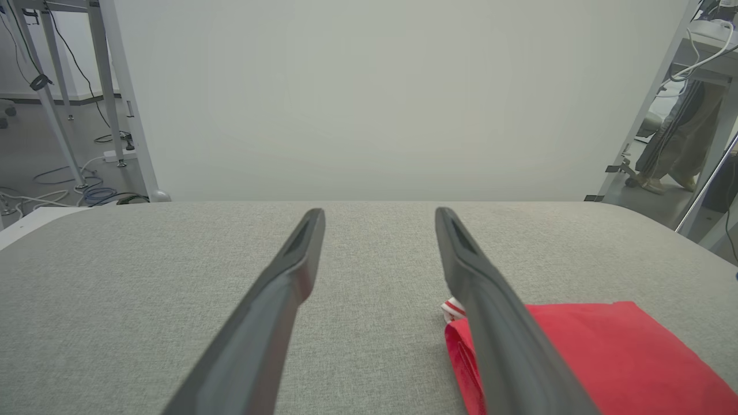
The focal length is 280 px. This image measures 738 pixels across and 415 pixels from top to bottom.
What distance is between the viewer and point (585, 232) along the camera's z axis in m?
0.449

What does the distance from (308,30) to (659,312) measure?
68.9cm

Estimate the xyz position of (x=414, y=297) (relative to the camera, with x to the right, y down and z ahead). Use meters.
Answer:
(0.048, 0.102, 0.288)

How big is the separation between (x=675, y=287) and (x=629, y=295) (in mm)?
92

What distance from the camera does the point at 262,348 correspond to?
0.060 m

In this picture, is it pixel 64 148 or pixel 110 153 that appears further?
pixel 110 153

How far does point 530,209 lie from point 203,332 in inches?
21.20

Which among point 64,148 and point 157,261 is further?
point 64,148

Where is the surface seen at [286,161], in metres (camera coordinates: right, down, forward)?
(-0.197, -0.089, 0.681)

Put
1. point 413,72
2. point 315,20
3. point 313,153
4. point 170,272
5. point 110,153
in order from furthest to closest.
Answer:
point 110,153 → point 313,153 → point 413,72 → point 315,20 → point 170,272

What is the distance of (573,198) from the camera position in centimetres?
80.1

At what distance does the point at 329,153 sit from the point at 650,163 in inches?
113.95

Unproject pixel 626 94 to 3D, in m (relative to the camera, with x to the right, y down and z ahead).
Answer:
(0.628, -0.254, 0.658)

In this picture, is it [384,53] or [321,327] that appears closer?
[321,327]

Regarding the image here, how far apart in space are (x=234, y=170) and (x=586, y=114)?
2.864 ft

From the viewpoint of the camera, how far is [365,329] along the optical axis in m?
0.252

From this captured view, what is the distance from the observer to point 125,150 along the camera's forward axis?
138.7 centimetres

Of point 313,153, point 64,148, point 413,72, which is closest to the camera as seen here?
point 413,72

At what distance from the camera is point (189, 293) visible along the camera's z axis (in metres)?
0.273

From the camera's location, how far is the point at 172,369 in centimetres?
20.9

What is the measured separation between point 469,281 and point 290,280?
51 mm

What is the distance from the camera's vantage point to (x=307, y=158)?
2.232 feet

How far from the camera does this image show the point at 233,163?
672 millimetres
